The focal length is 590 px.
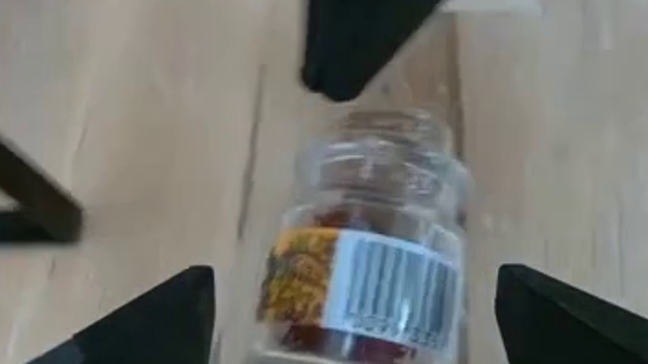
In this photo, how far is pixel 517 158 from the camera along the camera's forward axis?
0.516 feet

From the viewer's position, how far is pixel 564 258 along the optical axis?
145mm

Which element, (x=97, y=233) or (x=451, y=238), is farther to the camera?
(x=97, y=233)

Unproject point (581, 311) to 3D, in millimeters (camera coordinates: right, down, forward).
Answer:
(36, 18, 84)

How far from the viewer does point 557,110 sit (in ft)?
0.533

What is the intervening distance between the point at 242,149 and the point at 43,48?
7.6cm

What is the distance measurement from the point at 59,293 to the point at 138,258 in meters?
0.022

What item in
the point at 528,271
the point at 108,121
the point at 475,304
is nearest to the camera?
the point at 528,271

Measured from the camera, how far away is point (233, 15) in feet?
0.601

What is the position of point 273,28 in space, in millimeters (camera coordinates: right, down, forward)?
(-15, -47, 180)

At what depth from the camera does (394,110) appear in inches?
6.40

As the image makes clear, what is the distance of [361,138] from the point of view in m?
0.121

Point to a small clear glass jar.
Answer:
[361,289]

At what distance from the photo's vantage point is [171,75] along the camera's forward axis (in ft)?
0.576

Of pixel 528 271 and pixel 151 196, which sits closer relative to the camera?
pixel 528 271

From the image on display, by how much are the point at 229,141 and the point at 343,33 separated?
6.0 centimetres

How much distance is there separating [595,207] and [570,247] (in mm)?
13

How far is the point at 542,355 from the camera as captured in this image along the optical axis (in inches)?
3.56
